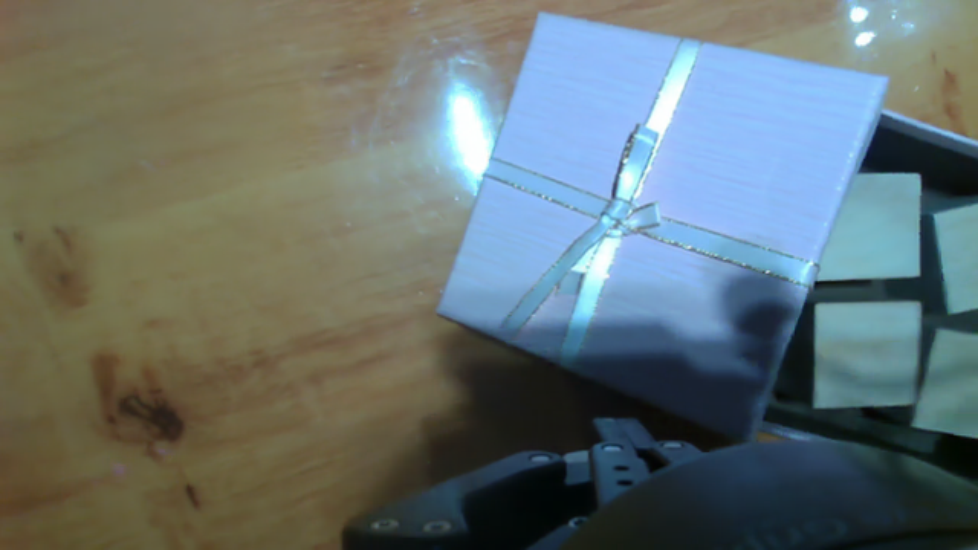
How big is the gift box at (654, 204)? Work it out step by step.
True size ≈ 14.9 cm
Opposite edges: (588, 376), (717, 45)
Size in the image = √((717 - 588)² + (376 - 45)²) = 355 px
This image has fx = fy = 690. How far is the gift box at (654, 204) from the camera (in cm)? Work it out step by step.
Distance = focal length × true size / size in the image = 690 × 14.9 / 355 = 29.0 cm
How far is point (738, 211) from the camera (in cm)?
28.0
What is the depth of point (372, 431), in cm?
36.3
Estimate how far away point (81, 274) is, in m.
0.349
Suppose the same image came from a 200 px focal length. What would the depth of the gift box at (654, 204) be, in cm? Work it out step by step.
Distance = focal length × true size / size in the image = 200 × 14.9 / 355 = 8.4 cm
